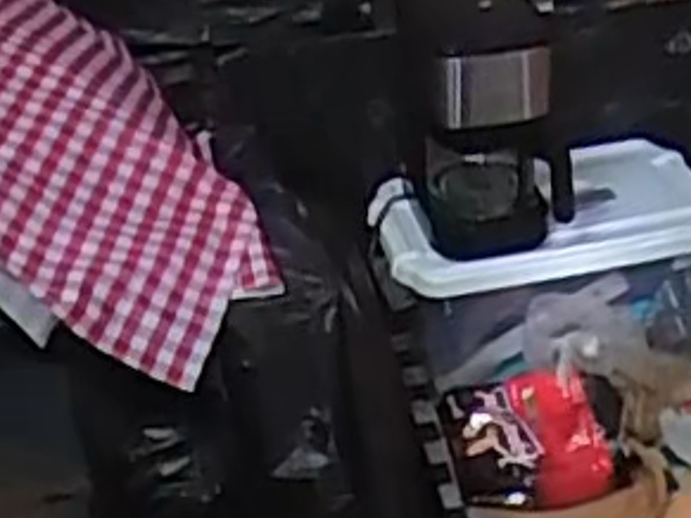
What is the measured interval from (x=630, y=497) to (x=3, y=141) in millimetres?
741

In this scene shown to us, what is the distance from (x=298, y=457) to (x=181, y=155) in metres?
0.30

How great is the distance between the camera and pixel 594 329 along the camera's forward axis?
1524mm

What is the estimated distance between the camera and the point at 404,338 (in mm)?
1641

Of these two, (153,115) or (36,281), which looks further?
(153,115)

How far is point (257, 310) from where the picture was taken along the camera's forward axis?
3.741 ft

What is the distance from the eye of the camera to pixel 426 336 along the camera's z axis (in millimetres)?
1643

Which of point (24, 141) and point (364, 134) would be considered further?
point (364, 134)

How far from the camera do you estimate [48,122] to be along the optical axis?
1170 millimetres

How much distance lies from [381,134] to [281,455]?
496mm

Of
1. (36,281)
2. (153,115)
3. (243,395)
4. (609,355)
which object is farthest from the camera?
(609,355)

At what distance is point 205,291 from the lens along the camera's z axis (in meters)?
1.13

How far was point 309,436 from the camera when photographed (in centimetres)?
119.0

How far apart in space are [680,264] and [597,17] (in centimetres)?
31.6

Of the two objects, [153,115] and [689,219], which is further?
[689,219]

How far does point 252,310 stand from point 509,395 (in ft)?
1.37

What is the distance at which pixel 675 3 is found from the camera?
1.66 m

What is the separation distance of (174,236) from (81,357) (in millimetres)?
140

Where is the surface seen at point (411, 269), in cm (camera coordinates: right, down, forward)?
(7.3, 1.2, 144.2)

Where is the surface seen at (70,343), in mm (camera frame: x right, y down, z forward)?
(-223, 68, 1077)

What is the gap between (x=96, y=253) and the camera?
1.09 meters

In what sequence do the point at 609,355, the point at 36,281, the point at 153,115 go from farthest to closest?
the point at 609,355 → the point at 153,115 → the point at 36,281

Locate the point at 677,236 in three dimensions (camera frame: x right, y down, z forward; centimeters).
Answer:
(39.0, -2.6, 153.7)
